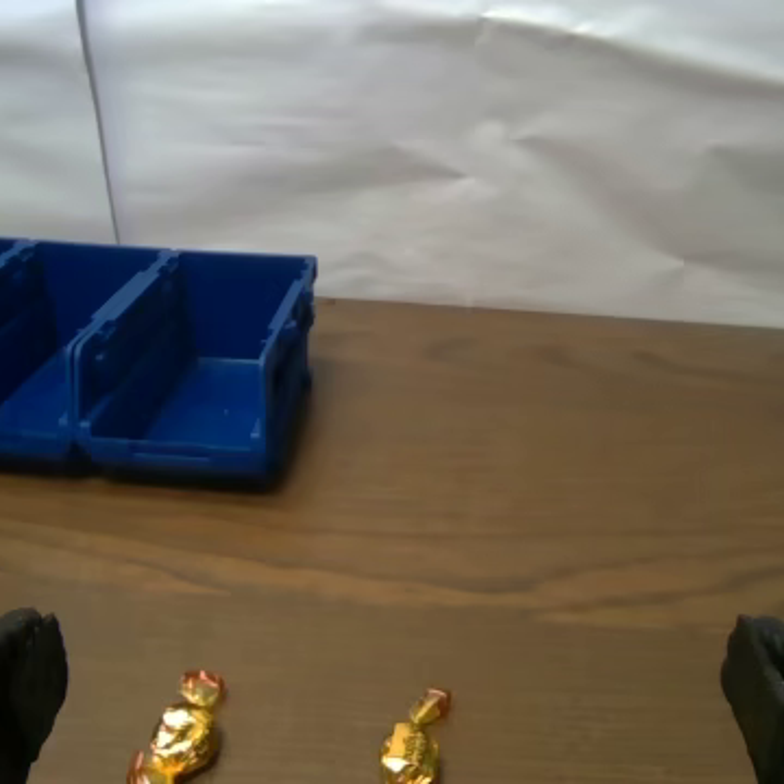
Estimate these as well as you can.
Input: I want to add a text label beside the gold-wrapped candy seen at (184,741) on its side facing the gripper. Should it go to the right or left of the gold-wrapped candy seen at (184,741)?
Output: right
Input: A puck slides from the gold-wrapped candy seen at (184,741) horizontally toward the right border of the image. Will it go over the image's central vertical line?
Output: yes
